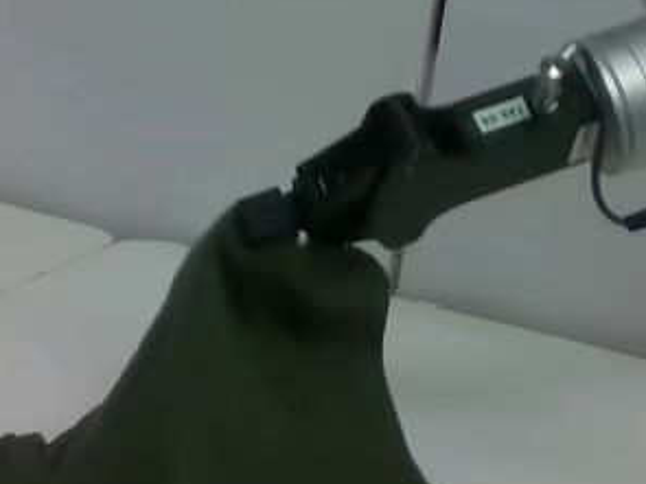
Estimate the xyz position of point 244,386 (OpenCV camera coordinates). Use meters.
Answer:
(-0.028, 0.052, 0.484)

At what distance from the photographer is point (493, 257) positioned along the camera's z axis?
816mm

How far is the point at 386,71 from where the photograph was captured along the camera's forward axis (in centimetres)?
80.8

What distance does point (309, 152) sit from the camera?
32.93 inches

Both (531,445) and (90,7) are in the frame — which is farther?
(90,7)

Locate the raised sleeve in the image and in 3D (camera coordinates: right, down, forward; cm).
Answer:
(279,307), at (-1.7, 2.5, 50.5)

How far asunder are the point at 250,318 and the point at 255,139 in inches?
14.13

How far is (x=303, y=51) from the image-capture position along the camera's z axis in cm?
82.3

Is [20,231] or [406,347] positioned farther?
[20,231]

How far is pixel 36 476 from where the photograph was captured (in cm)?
49.9

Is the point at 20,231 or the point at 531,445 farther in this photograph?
the point at 20,231

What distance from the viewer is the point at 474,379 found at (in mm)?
715

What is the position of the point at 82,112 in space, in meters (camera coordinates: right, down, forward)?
(-0.162, -0.087, 0.887)

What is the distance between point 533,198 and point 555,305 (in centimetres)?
6.6

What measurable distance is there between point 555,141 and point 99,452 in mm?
205

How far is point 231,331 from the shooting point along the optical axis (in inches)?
19.47

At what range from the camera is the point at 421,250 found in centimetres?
82.9

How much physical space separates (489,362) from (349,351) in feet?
0.856
